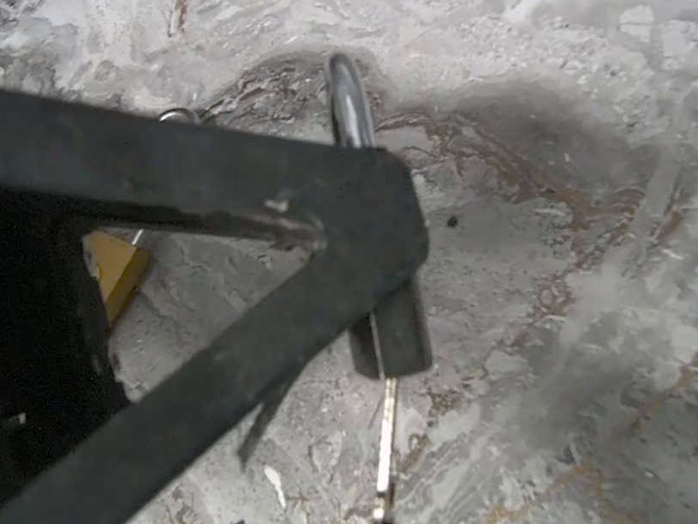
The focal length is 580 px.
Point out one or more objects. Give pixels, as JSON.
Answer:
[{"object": "brass padlock", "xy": [116, 275]}, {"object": "silver key", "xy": [386, 445]}]

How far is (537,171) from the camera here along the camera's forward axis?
19.5 centimetres

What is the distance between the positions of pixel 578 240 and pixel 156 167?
0.469 feet

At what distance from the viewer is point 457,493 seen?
165 millimetres

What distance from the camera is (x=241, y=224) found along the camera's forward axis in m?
0.077

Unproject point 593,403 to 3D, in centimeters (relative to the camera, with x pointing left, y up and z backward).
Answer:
(-6.8, -3.7, -15.7)

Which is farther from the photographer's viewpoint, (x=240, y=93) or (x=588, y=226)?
(x=240, y=93)

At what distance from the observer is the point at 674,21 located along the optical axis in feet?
0.631

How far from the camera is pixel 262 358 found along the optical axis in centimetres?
7.4

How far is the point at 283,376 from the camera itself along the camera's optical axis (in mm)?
75

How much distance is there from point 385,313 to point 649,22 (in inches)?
6.87

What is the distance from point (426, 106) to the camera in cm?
23.1

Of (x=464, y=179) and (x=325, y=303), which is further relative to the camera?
(x=464, y=179)

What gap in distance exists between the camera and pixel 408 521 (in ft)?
0.556

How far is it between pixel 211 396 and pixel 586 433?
0.120 m

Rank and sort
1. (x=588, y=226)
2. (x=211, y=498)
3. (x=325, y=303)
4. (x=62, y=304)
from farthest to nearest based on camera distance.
(x=211, y=498) > (x=588, y=226) > (x=62, y=304) > (x=325, y=303)

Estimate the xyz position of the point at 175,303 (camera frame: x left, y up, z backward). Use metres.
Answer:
(0.074, -0.016, -0.252)

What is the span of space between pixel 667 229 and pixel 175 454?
154 mm
